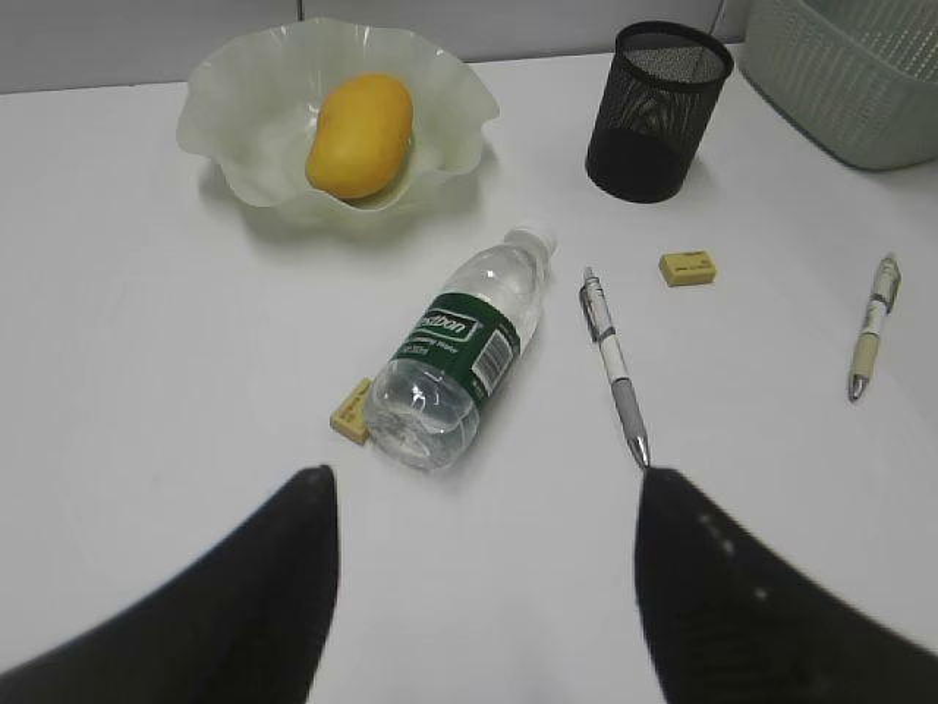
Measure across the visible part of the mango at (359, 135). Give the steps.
Real size ~ 6.4 cm
Opposite edges: (318, 124), (407, 148)
Size in the image = sqrt((407 - 318)**2 + (148 - 124)**2) = 92 px
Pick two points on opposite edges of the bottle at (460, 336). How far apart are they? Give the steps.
Real size ~ 5.3 cm
Opposite edges: (423, 315), (508, 364)
Size in the image = sqrt((508 - 423)**2 + (364 - 315)**2) = 98 px
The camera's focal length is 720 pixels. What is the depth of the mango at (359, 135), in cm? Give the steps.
Distance from the camera = focal length * real size / size in the image = 720 * 6.4 / 92 = 50.1 cm
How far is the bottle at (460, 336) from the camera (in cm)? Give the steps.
Distance from the camera = focal length * real size / size in the image = 720 * 5.3 / 98 = 38.9 cm
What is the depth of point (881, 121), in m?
0.555
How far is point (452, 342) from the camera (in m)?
0.370
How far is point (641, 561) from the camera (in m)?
0.115
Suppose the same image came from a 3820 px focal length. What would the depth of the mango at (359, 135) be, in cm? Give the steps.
Distance from the camera = focal length * real size / size in the image = 3820 * 6.4 / 92 = 265.7 cm
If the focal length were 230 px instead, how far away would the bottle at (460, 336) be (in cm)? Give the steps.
Distance from the camera = focal length * real size / size in the image = 230 * 5.3 / 98 = 12.4 cm
